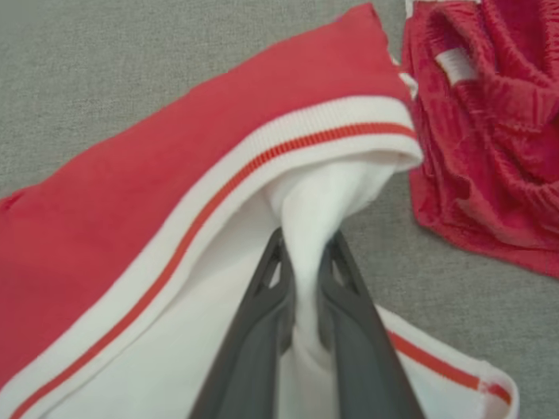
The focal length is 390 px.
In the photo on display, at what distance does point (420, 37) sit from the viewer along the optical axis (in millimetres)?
197

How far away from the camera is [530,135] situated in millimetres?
140

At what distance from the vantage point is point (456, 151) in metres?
0.16

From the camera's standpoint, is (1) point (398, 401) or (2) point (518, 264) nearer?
(1) point (398, 401)

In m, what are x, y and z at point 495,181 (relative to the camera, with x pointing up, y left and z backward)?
(0.011, -0.086, -0.154)

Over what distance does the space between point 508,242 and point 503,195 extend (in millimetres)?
18

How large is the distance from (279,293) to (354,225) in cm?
9.7

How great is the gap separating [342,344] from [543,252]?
0.416 feet

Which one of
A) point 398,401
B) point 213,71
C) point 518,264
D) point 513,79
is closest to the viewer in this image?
point 398,401

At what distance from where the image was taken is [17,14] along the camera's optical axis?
0.26 metres

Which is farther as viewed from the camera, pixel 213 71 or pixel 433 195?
pixel 213 71

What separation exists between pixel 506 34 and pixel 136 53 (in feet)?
0.63

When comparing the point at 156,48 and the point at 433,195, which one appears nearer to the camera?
the point at 433,195

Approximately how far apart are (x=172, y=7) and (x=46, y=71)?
0.09 m

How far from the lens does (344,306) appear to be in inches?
3.03

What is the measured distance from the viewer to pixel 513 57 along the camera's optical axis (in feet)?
0.48

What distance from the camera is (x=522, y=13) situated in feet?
0.52

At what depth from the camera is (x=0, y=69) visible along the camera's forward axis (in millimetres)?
239

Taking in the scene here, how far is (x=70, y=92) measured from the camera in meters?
0.22

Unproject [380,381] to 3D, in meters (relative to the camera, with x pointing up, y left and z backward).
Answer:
(-0.027, -0.016, -0.062)

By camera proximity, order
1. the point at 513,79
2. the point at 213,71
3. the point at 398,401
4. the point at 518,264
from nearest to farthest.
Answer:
the point at 398,401
the point at 513,79
the point at 518,264
the point at 213,71

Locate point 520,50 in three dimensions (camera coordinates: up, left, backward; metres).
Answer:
(0.066, -0.100, -0.158)

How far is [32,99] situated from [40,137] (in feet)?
0.10
